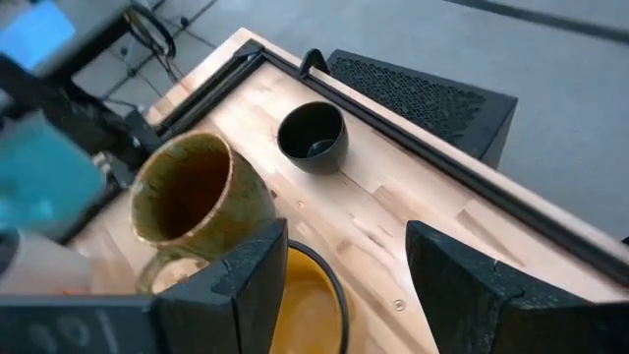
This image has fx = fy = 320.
[request] Where along the depth axis is the surface at <13, 239>, counting from the camera?
A. 94.5cm
B. 173.3cm
C. 51.6cm
[reply] C
[request] Where along the depth axis is the surface at <399, 21>, counting from the camera?
A. 116.3cm
B. 40.5cm
C. 68.6cm
D. 197.0cm
[reply] D
[request] Where along the depth axis is the surface at <120, 228>, counting from the camera?
A. 210.3cm
B. 61.9cm
C. 114.1cm
[reply] B
[request] Where along the depth axis is the surface at <456, 296>, counting from the camera?
A. 7.2cm
B. 3.3cm
[reply] A
[request] Where along the depth axis is the surface at <363, 313>, counting from the camera?
A. 58.9cm
B. 27.3cm
[reply] B
[request] Where along the depth axis is the surface at <196, 183>, counting from the camera?
A. 156.2cm
B. 29.8cm
C. 51.8cm
D. 89.9cm
[reply] B
[request] How far is the surface at <352, 210> from me, looking through this camera?
A. 50.6cm
B. 88.9cm
[reply] A
